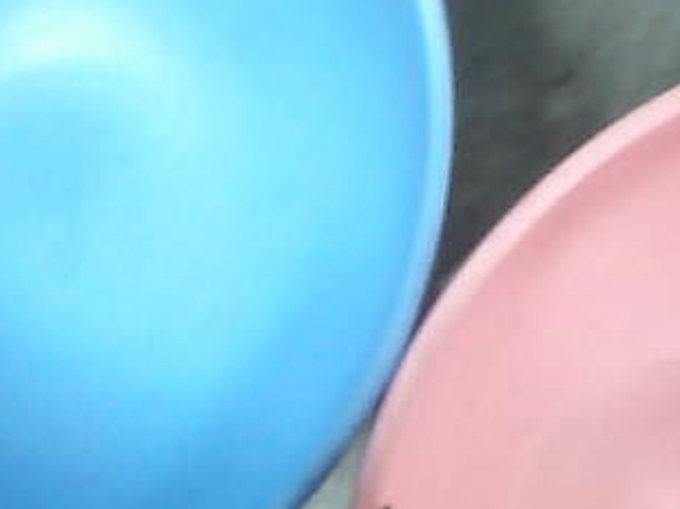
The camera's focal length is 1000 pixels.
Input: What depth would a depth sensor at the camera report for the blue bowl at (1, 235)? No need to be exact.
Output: 20 cm
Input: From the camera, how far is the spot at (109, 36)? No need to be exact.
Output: 20 cm
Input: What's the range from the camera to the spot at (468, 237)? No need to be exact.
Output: 21 cm
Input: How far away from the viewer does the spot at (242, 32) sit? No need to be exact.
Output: 18 cm
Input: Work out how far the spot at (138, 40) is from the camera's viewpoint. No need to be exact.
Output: 19 cm
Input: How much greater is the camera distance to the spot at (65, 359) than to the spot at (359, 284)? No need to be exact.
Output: 4 cm
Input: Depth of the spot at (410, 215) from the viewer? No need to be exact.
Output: 13 cm
